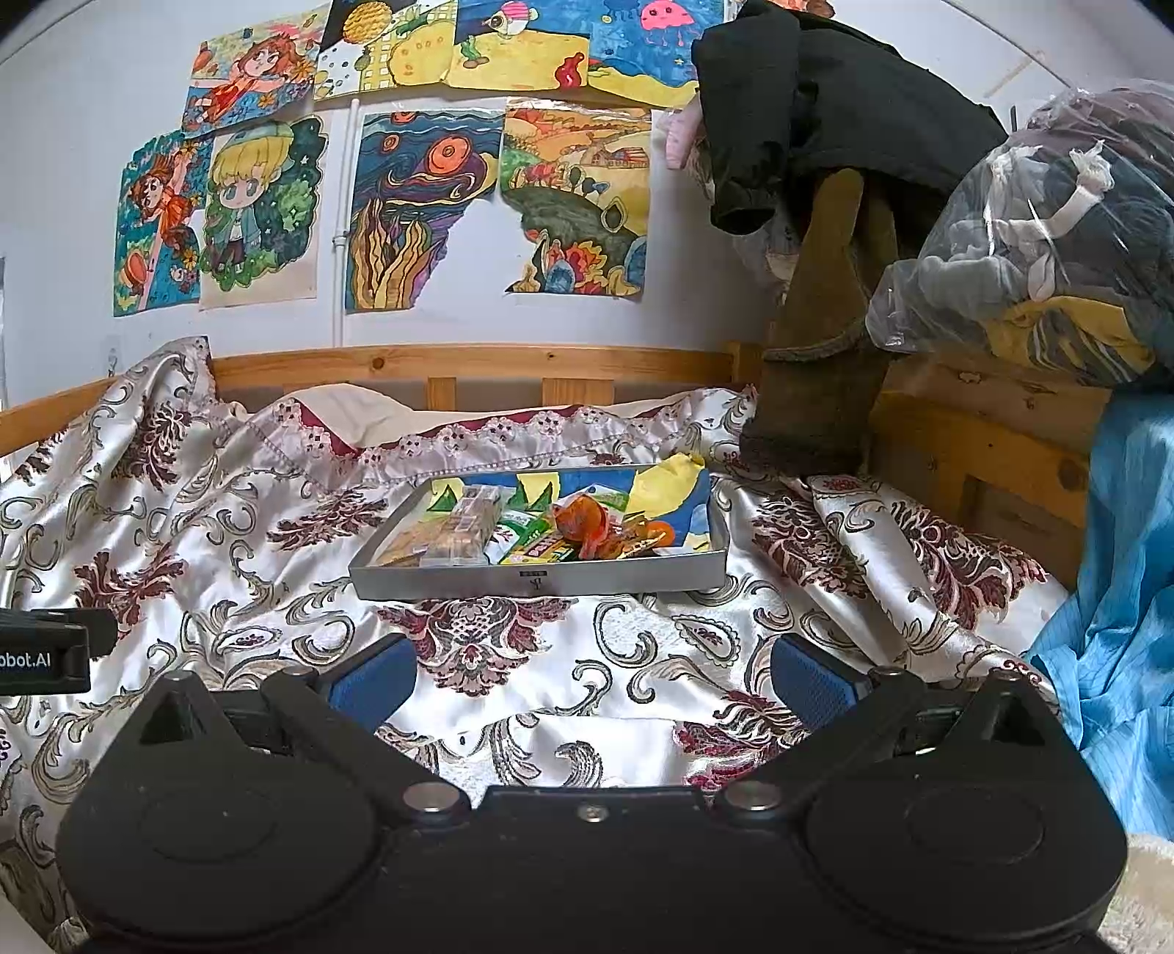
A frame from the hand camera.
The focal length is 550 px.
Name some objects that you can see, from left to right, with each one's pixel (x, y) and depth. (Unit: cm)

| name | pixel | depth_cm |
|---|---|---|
| patterned bedspread | [220, 541] | 50.6 |
| colorful drawing | [260, 239] | 78.3 |
| colorful drawing | [418, 174] | 79.6 |
| clear plastic food package | [462, 538] | 49.3 |
| green snack packet | [514, 530] | 59.8 |
| colorful drawing | [577, 177] | 83.8 |
| shallow grey box | [701, 571] | 46.9 |
| black jacket | [789, 99] | 47.8 |

